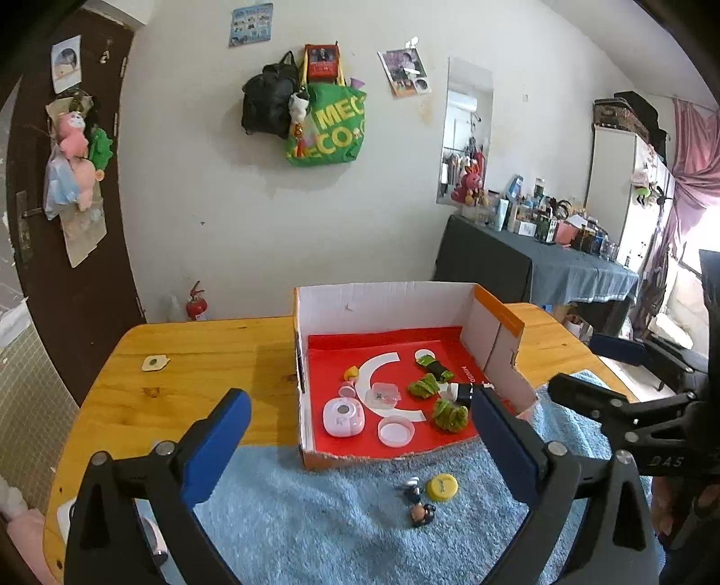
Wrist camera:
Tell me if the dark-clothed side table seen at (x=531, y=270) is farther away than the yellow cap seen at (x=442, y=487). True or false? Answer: true
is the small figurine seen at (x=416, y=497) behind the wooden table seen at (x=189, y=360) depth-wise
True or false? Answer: false
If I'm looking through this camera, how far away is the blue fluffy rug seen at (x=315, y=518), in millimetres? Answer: 210 millimetres
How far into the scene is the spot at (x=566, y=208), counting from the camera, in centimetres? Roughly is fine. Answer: 142 centimetres
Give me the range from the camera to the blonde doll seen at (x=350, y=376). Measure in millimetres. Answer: 370 millimetres
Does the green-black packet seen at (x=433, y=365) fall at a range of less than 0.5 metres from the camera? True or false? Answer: true
